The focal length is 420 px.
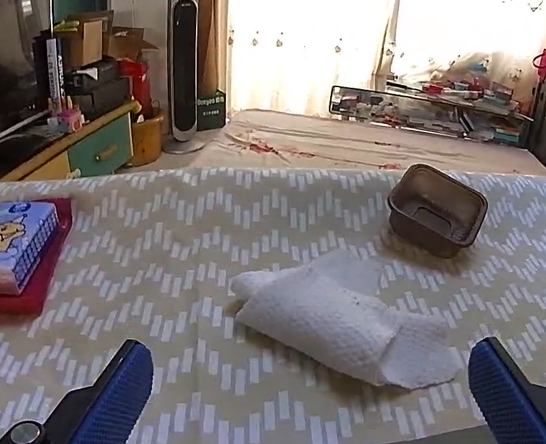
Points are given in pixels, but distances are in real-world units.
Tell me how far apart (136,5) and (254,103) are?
113.2 centimetres

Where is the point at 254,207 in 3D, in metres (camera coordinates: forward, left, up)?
(0.335, 0.015, 0.012)

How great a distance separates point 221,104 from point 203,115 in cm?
16.0

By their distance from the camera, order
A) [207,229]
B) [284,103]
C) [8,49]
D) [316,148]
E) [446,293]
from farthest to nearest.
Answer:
[284,103]
[316,148]
[8,49]
[207,229]
[446,293]

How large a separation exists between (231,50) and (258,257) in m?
2.797

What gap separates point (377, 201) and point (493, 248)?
0.108 meters

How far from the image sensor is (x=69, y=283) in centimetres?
27.2

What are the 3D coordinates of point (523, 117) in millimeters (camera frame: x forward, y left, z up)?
(2312, -1608, 698)

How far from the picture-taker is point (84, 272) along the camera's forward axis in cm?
28.2

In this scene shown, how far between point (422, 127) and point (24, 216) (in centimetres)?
248.5

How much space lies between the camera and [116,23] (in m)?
2.167

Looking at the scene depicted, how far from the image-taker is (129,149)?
2108 millimetres

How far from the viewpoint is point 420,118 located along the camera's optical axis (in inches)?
96.53

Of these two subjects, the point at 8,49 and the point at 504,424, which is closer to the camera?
the point at 504,424

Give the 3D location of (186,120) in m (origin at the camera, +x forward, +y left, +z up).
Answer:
(2.482, 0.531, 0.622)

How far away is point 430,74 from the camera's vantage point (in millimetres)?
2626

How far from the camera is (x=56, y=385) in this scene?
203 millimetres

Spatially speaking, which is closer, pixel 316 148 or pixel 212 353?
pixel 212 353

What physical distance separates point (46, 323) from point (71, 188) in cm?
15.2

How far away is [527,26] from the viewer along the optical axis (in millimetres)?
2285

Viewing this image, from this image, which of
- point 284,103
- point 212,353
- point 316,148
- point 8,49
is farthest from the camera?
point 284,103

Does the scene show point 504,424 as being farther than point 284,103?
No

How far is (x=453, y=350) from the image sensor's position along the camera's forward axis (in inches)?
8.91
